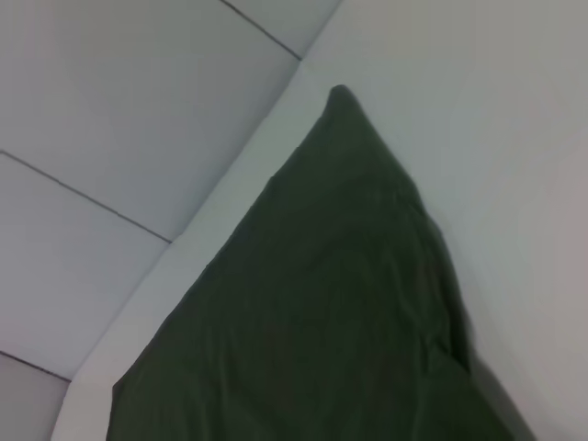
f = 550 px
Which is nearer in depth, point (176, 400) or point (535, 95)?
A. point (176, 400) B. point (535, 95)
B
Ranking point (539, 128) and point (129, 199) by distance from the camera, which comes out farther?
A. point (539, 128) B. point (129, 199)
B
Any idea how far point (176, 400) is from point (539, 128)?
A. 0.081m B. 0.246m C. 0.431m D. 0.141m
C
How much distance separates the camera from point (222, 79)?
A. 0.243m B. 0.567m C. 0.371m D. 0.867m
D
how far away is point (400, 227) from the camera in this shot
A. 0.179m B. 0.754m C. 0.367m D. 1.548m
C
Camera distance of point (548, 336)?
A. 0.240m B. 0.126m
A
